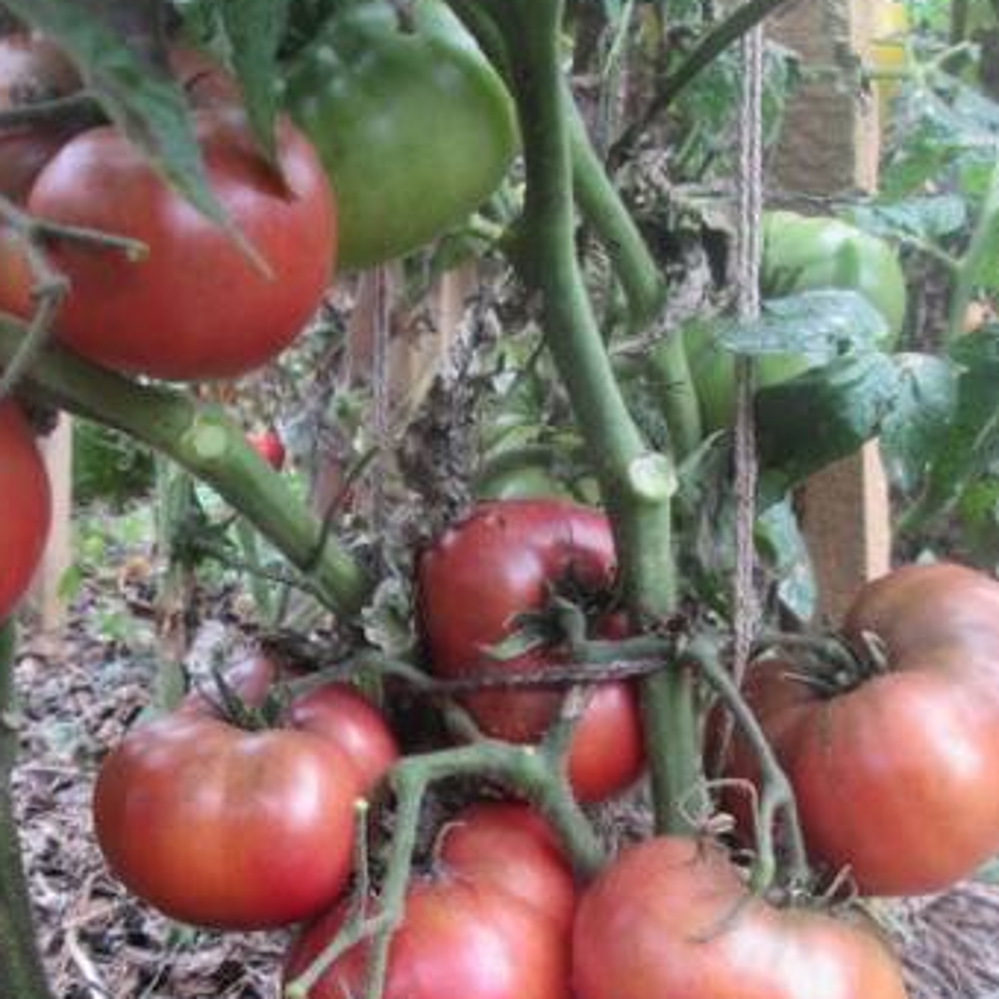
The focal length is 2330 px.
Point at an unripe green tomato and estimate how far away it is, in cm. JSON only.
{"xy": [401, 127], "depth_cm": 59.2}
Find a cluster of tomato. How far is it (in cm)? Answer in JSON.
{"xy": [448, 997], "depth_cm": 58.5}
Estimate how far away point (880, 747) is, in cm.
61.5
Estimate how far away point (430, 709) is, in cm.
68.6
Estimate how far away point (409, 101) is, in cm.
59.3
